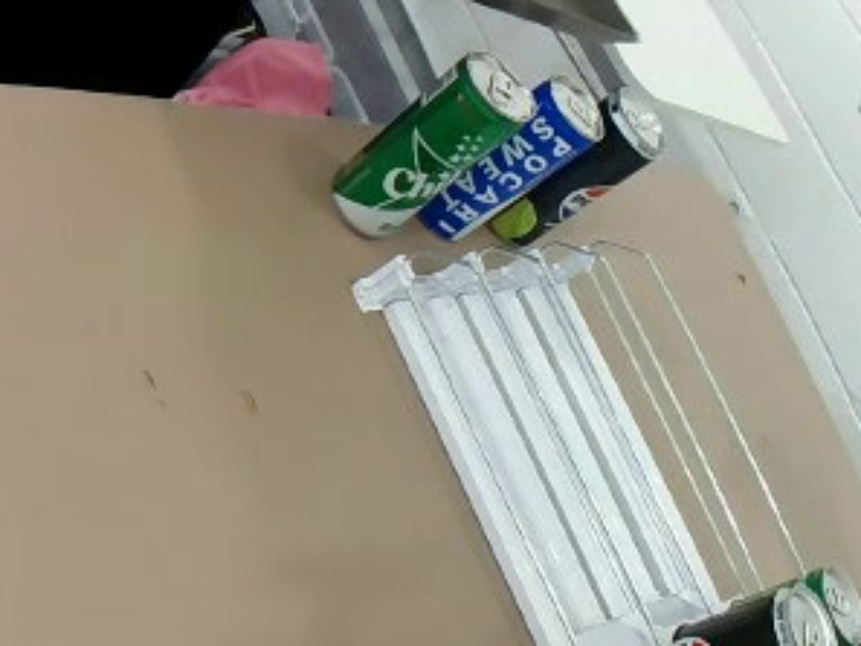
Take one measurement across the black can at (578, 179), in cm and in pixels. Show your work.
Physical size ~ 14.0 cm
Edge pixels: (516, 242), (651, 107)
Apparent size = sqrt((651 - 516)**2 + (242 - 107)**2) = 191 px
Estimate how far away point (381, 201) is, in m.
0.622
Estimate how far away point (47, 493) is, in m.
0.412
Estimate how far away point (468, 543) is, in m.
0.592
